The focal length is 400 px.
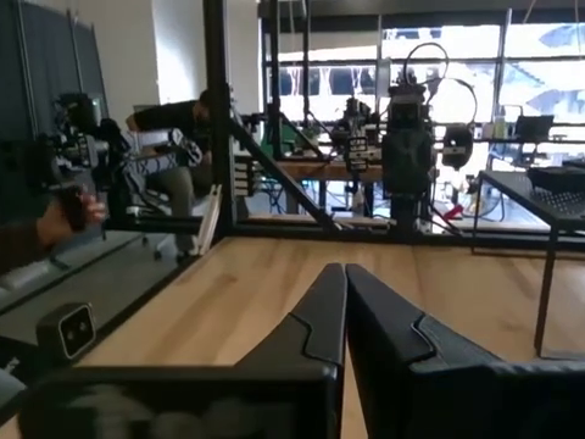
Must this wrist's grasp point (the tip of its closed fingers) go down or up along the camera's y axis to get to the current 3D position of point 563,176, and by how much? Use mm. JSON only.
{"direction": "up", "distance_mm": 72}

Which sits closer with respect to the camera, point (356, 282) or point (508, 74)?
point (356, 282)

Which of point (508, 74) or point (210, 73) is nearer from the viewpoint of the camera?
point (210, 73)

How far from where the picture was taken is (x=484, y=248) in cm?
72.4

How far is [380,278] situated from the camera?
1.999ft

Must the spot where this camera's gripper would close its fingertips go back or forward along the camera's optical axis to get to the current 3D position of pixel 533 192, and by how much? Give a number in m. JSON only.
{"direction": "forward", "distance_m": 0.377}

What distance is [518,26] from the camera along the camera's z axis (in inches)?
165.81

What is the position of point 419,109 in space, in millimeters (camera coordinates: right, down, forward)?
(196, -169, 596)

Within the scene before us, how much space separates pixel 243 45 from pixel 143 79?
117.0 cm

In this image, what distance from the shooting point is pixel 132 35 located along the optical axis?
3257mm

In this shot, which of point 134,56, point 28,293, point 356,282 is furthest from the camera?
point 134,56

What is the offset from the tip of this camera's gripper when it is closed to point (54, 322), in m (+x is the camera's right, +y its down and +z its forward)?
(-0.251, 0.084, 0.294)

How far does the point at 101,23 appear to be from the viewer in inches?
128.79

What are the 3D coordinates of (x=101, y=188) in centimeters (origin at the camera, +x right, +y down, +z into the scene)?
(-40.3, -6.6, 86.4)

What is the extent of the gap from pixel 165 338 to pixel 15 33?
120.14 inches

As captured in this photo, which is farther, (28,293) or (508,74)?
(508,74)

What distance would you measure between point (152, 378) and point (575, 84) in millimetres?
5409

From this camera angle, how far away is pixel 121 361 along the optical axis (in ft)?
1.38

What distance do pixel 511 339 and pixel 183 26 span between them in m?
3.85

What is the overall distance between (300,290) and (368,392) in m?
0.50

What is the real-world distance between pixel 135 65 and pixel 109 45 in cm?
26.6

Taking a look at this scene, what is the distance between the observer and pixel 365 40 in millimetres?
4592

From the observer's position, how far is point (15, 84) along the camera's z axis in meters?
2.64

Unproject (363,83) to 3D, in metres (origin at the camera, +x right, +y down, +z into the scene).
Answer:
(0.819, -1.551, 4.471)

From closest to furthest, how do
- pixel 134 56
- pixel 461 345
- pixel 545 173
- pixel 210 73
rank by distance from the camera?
pixel 461 345 → pixel 545 173 → pixel 210 73 → pixel 134 56

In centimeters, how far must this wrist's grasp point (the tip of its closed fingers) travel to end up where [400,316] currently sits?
3.6

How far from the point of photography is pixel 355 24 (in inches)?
180.77
